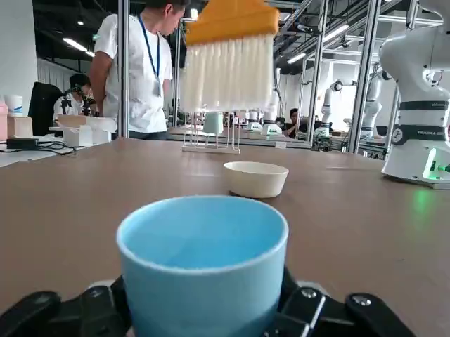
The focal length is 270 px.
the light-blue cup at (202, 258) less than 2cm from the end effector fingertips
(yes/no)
Yes
